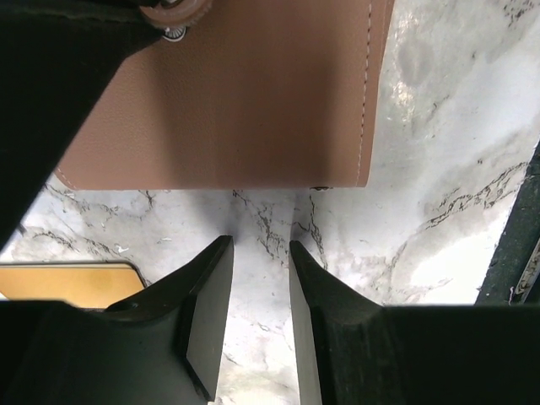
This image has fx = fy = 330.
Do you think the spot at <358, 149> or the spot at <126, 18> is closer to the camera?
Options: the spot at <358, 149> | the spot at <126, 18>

the spot at <126, 18>

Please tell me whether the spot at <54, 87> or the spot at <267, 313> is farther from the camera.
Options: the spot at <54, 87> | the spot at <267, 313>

the spot at <267, 313>

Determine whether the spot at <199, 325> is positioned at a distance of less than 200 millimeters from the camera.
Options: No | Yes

Yes

